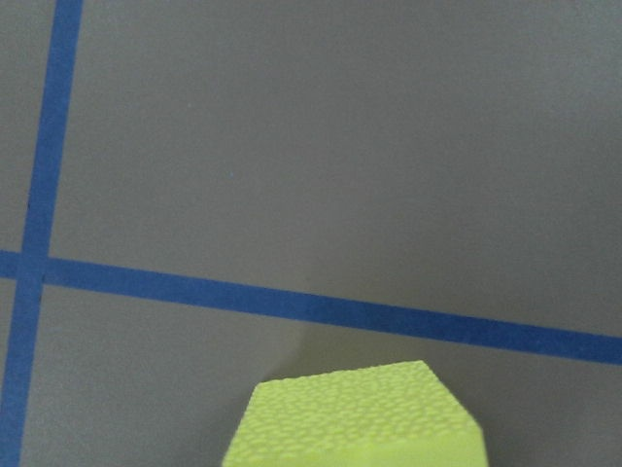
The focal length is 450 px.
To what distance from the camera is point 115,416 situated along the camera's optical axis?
0.17 metres

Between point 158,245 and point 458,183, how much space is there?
0.11 meters

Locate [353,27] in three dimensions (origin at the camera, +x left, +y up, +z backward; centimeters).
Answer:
(-1.5, 7.5, -16.3)

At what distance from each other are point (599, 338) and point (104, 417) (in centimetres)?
18.2

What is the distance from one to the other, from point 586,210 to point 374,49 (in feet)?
0.32

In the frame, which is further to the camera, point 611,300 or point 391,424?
point 611,300

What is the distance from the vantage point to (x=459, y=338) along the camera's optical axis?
163mm

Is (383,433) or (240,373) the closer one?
(383,433)

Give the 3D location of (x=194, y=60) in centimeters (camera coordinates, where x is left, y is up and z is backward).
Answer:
(4.2, 6.4, -16.4)

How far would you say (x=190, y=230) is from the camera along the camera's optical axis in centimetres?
16.4

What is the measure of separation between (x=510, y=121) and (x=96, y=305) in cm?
16.5

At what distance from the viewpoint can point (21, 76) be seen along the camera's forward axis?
16.5cm

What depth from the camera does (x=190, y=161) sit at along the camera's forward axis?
0.16 meters

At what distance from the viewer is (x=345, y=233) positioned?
16.4 cm

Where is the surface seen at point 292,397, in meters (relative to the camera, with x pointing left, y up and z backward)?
(0.006, -0.051, -0.142)

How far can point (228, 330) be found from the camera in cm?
16.4

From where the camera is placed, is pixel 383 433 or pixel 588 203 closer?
pixel 383 433

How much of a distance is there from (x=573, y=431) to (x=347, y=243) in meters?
0.11

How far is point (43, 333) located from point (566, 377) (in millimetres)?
191

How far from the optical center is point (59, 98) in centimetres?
16.5

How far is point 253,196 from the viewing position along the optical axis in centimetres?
16.4
